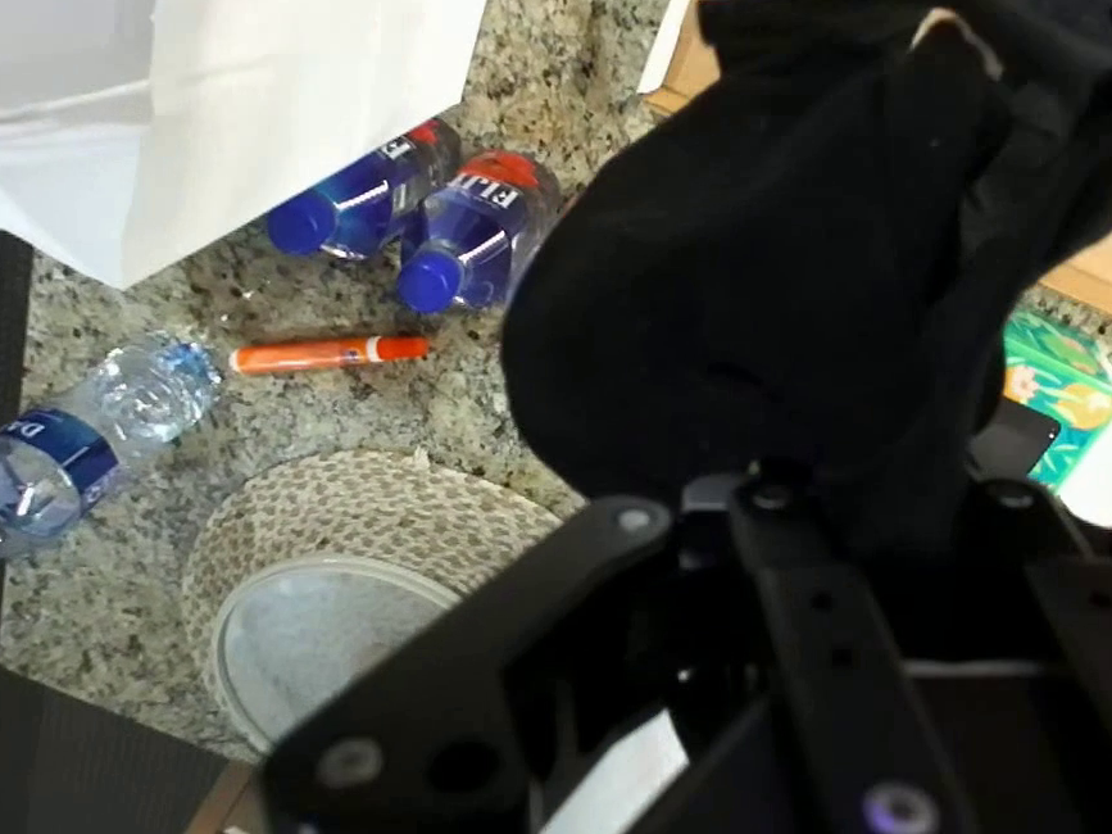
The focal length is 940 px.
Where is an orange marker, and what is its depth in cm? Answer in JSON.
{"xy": [357, 350], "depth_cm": 58.4}
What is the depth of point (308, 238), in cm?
50.7
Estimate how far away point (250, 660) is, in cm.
70.8
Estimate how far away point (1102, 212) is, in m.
0.132
